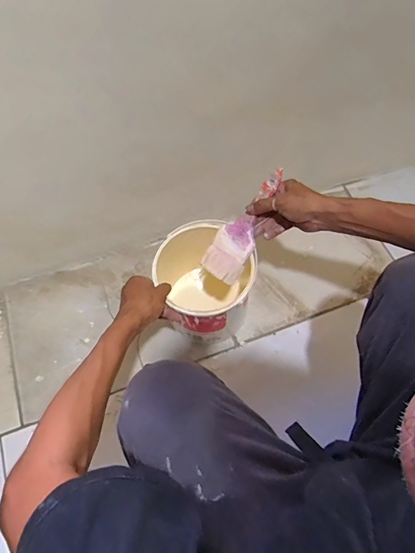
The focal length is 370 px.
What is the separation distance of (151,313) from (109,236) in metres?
0.329

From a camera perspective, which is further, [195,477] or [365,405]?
[365,405]

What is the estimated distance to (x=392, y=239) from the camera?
508 mm

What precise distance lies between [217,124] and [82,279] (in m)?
0.443

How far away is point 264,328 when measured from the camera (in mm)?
777

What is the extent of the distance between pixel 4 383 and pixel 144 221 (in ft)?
1.416

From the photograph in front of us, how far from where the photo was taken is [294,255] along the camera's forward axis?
85.0 cm

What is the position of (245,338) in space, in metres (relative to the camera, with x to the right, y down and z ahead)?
(0.079, 0.127, 0.767)

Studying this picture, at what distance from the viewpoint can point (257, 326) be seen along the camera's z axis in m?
0.774

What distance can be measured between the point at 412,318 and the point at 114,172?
540mm

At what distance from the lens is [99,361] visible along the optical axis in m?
0.443

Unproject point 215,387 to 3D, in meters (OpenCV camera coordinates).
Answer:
(0.009, 0.125, 0.418)

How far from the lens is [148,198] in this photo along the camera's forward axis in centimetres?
76.9

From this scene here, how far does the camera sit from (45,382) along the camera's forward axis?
2.406 feet

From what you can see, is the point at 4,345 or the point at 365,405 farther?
the point at 4,345

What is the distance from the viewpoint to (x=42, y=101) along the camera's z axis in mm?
541

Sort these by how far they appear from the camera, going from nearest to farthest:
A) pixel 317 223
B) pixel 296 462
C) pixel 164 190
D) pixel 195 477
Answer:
1. pixel 195 477
2. pixel 296 462
3. pixel 317 223
4. pixel 164 190

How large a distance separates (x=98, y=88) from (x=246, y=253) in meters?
0.330

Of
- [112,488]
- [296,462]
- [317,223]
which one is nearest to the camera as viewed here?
[112,488]

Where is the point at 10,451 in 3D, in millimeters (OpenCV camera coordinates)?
(-358, 318, 677)

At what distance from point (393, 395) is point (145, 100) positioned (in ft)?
1.754

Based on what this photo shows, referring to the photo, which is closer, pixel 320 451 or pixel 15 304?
pixel 320 451

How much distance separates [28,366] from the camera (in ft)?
2.462
